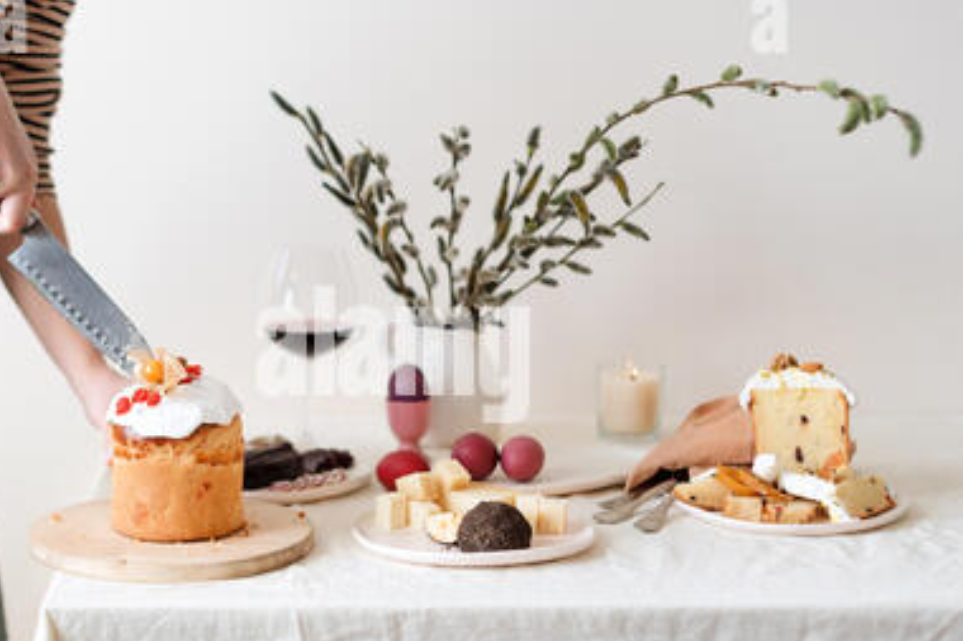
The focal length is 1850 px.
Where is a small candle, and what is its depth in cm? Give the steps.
Position in the image: (627, 401)
Endpoints: (627, 434), (629, 361)
Size in pixels = √((629 − 627)² + (434 − 361)²) = 73 px
Actual size ≈ 8.4 cm
Distance from the camera = focal length × actual size / size in pixels = 1850 × 8.4 / 73 = 212.9 cm
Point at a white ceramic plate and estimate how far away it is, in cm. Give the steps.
Position in the image: (457, 558)
Endpoints: (353, 535), (586, 548)
Size in pixels = √((586 − 353)² + (548 − 535)²) = 233 px
Actual size ≈ 20.7 cm
Distance from the camera = focal length × actual size / size in pixels = 1850 × 20.7 / 233 = 164.4 cm
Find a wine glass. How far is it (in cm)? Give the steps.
Position in the image: (307, 310)
Endpoints: (302, 444), (312, 247)
Size in pixels = √((312 − 302)² + (444 − 247)²) = 197 px
Actual size ≈ 20.3 cm
Distance from the camera = focal length × actual size / size in pixels = 1850 × 20.3 / 197 = 190.6 cm
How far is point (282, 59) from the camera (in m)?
2.287
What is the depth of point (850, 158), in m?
2.295
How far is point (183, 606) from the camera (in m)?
1.518
